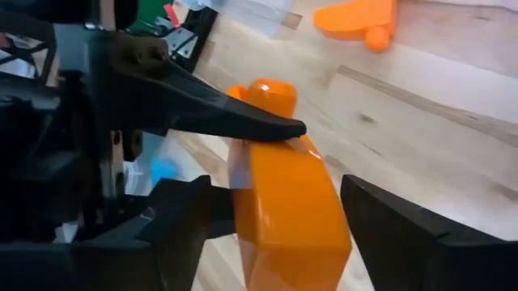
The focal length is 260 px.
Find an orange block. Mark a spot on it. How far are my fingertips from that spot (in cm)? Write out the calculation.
Where the fingertips would meet: pixel (283, 188), depth: about 10.9 cm
Orange block: pixel (360, 19), depth: about 30.3 cm
Forward = object depth - fingertip depth = 30.3 - 10.9 = 19.4 cm
Right of the fingertips: about 10.9 cm
Down from the fingertips: about -16.2 cm
Distance = sqrt(forward^2 + right^2 + down^2) = sqrt(19.4^2 + 10.9^2 + (-16.2)^2) = 27.5 cm
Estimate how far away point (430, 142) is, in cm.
27.3
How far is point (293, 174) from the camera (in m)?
0.10
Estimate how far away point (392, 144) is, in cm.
29.6
